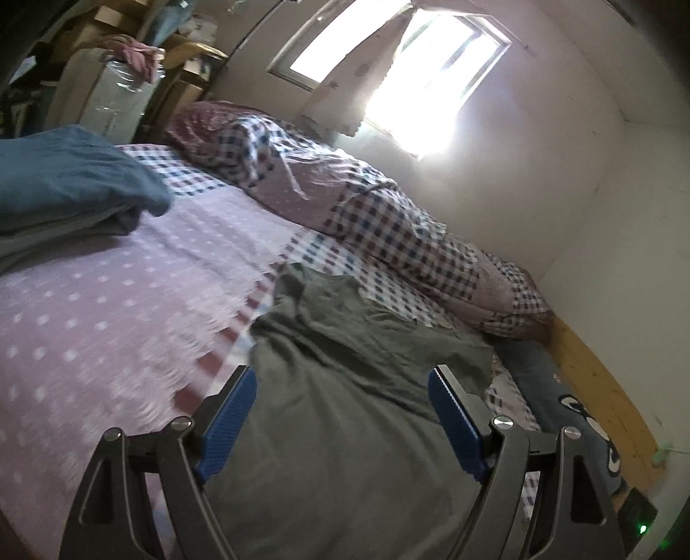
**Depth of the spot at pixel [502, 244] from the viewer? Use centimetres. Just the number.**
137.3

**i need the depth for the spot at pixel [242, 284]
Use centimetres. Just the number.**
36.8

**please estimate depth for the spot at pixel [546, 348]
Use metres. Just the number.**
1.114

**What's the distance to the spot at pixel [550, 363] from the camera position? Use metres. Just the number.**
0.959

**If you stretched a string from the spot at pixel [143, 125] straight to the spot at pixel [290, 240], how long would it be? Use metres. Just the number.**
1.040

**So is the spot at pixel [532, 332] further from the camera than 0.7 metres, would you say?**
Yes

